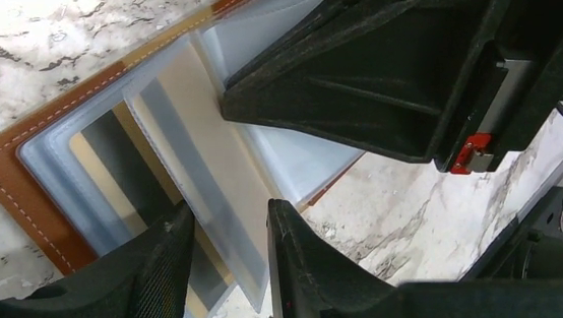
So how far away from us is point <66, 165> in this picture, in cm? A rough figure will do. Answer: Depth: 14 centimeters.
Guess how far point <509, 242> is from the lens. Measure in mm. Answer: Roughly 392 millimeters.
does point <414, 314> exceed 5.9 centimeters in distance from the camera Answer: No.
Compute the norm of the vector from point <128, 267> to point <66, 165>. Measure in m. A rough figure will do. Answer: Roughly 0.07 meters.
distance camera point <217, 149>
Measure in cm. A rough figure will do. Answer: Approximately 17 centimeters.
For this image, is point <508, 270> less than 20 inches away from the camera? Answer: Yes.
